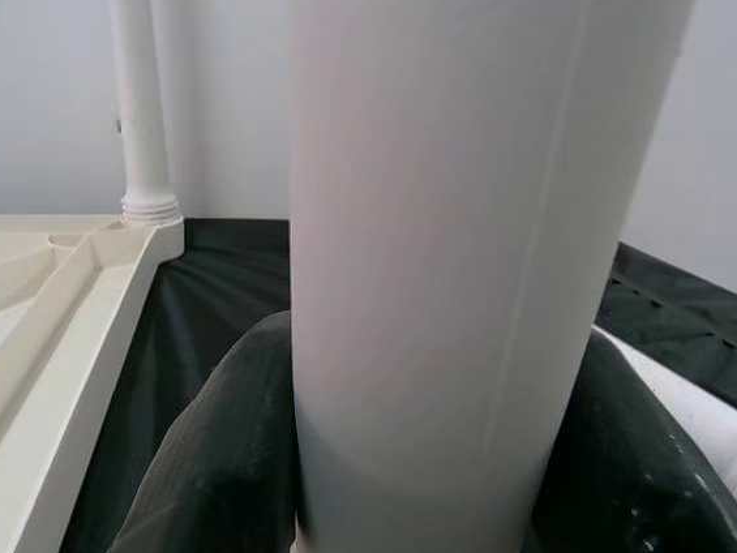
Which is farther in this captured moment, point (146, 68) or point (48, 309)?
point (146, 68)

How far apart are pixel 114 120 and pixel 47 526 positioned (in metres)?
0.426

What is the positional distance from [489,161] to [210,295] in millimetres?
418

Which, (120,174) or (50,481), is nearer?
(50,481)

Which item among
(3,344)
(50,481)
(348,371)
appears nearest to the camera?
(348,371)

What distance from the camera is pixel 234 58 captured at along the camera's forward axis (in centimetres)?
53.1

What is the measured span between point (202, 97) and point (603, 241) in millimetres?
545

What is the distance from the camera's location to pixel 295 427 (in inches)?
2.61

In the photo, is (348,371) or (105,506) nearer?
(348,371)

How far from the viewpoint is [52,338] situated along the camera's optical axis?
35.3cm

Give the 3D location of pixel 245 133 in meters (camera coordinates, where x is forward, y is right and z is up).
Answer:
(0.555, -0.130, 0.150)

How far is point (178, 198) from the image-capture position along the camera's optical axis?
554 millimetres

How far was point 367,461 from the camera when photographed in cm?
5.9

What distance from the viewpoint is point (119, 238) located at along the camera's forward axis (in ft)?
1.575

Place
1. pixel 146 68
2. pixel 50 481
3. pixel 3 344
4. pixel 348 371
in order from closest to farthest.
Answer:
pixel 348 371 → pixel 50 481 → pixel 3 344 → pixel 146 68

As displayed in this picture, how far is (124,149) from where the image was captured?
20.11 inches

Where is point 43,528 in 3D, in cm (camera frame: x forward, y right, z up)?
(19.9, -12.5, -9.7)

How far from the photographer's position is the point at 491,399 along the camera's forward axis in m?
0.056

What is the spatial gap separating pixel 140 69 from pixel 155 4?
69 millimetres

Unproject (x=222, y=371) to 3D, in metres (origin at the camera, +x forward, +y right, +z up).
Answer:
(0.067, -0.019, -0.012)

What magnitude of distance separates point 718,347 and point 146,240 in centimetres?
50.2

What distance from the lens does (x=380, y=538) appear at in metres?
0.063

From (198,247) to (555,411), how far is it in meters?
0.536
